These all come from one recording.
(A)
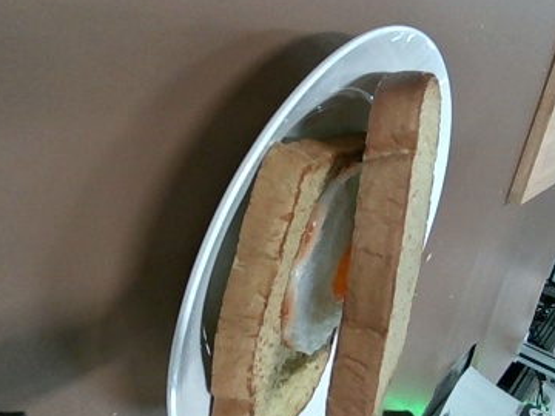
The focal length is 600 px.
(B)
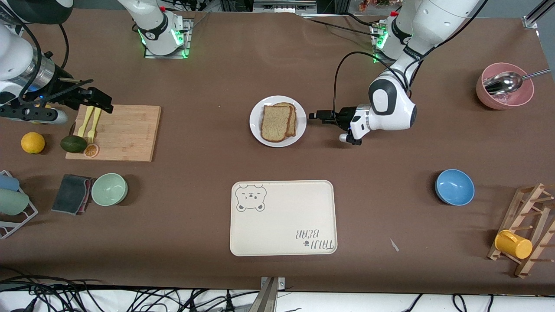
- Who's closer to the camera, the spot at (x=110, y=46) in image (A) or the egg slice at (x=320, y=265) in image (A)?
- Between the egg slice at (x=320, y=265) in image (A) and the spot at (x=110, y=46) in image (A), the nearer to the camera turns out to be the spot at (x=110, y=46) in image (A).
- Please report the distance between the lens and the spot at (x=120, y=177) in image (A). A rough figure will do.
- The spot at (x=120, y=177) in image (A) has a depth from the camera of 0.19 meters.
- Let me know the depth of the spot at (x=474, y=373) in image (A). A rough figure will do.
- The distance between the lens and the spot at (x=474, y=373) in image (A) is 0.82 meters.
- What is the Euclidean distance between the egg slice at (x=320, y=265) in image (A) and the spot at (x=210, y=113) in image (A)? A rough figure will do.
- A straight line from the egg slice at (x=320, y=265) in image (A) to the spot at (x=210, y=113) in image (A) would be 0.08 meters long.
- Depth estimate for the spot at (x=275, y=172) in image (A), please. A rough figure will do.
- The camera's distance to the spot at (x=275, y=172) in image (A) comes out to 0.21 meters.
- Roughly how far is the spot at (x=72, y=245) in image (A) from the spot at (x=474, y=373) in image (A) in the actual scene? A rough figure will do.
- The real-world distance between the spot at (x=72, y=245) in image (A) and the spot at (x=474, y=373) in image (A) is approximately 0.75 meters.
